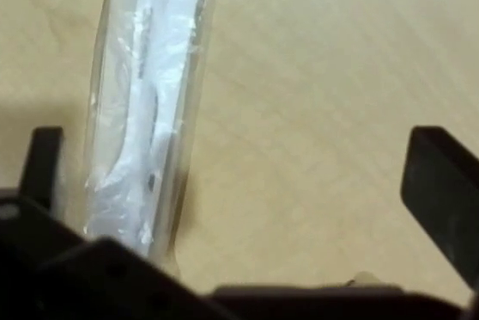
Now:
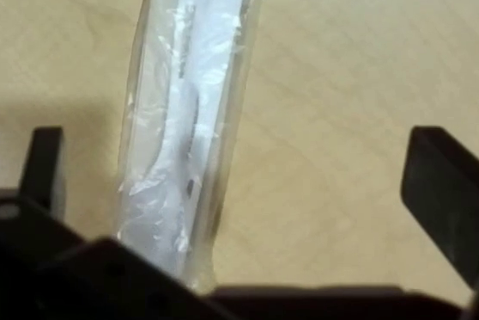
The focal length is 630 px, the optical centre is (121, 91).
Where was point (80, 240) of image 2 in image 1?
on the gripper
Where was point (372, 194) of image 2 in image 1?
[322, 184]
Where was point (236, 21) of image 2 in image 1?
[191, 22]
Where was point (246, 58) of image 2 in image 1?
[202, 58]
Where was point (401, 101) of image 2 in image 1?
[347, 95]
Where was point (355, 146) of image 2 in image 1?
[307, 138]
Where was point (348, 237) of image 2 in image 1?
[303, 224]
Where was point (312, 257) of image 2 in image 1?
[269, 244]
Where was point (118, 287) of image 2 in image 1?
on the gripper
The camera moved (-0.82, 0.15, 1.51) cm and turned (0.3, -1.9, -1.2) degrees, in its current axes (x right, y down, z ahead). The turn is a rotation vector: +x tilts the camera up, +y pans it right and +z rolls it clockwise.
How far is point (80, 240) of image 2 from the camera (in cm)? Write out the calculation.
Match in image 1: it moves with the camera, so can't triangulate
Depth by eye ≈ 10.7 cm
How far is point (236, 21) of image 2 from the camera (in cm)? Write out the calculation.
Match in image 1: (191, 22)
Lens distortion: small
Without the rotation = (191, 22) rotated by (-0.3, 1.9, 1.2) degrees = (214, 27)
Parallax in x = 214 - 236 = -22 px
Pixels from centre = 214 - 121 = 93 px
Depth = (focal length × move right - pixels from centre × move ahead) / parallax = (630 × (-0.82) - 93 × 1.51) / (-22) = (-516.6 - 140.43) / (-22) = -657.03 / (-22) = 29.9 cm
